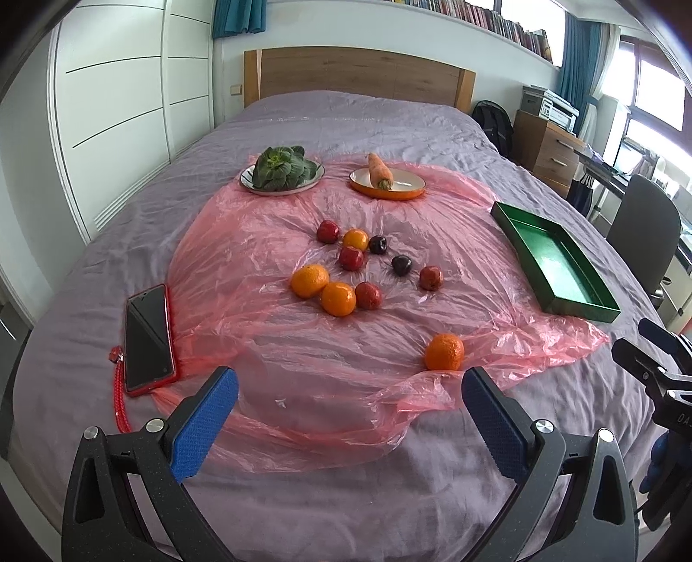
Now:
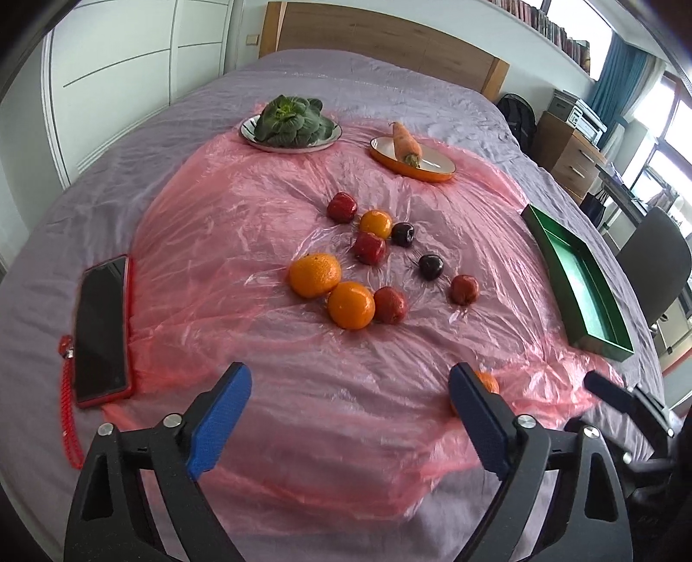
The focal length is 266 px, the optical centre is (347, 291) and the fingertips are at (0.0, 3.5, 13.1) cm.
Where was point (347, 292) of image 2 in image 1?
[333, 289]
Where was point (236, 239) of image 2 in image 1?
[250, 263]
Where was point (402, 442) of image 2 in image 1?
[382, 386]
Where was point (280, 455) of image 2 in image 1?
[289, 403]
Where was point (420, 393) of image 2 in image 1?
[397, 355]
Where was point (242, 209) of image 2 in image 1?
[251, 242]
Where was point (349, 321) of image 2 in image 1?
[337, 309]
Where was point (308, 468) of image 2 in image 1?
[311, 413]
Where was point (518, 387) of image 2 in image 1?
[487, 346]
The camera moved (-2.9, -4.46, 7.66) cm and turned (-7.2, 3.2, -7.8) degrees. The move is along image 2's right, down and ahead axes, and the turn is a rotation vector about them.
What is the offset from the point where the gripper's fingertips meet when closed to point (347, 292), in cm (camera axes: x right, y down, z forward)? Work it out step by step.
In image 1: (333, 289)
Lens distortion: small
With the camera's turn undone = (333, 289) rotated by (7.2, -3.2, 7.8) degrees = (321, 252)
Disparity in y = 252 - 292 = -40 px
Pixels from centre = 252 - 291 = -39 px
Depth = (focal length × move down - pixels from centre × move ahead) / disparity = (266 × (-4.46) - (-39) × 7.66) / (-40) = (-1186.36 - (-298.74)) / (-40) = -887.62 / (-40) = 22.2 cm
Right of the camera = (x - centre x) × depth / focal length = (347 - 347) × 22.2 / 266 = 0.0 cm
Down from the camera = (y - centre y) × depth / focal length = (292 - 291) × 22.2 / 266 = 0.1 cm
Offset = (right, down, depth) - fingertips = (0.0, 0.1, 22.2) - (0.0, 3.5, 13.1) = (0.0, -3.4, 9.1) cm
Would the fingertips close on that exact spot? no
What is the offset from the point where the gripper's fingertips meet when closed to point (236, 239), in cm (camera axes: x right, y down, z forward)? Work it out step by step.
In image 1: (250, 263)
Lens distortion: small
With the camera's turn undone = (250, 263) rotated by (7.2, -3.2, 7.8) degrees = (237, 213)
Disparity in y = 213 - 239 = -26 px
Pixels from centre = 213 - 291 = -78 px
Depth = (focal length × move down - pixels from centre × move ahead) / disparity = (266 × (-4.46) - (-78) × 7.66) / (-26) = (-1186.36 - (-597.48)) / (-26) = -588.88 / (-26) = 22.6 cm
Right of the camera ≈ -10.1 cm
Down from the camera ≈ -4.8 cm
Offset = (right, down, depth) - fingertips = (-10.1, -4.8, 22.6) - (0.0, 3.5, 13.1) = (-10.1, -8.3, 9.5) cm
Would the fingertips close on that exact spot? no
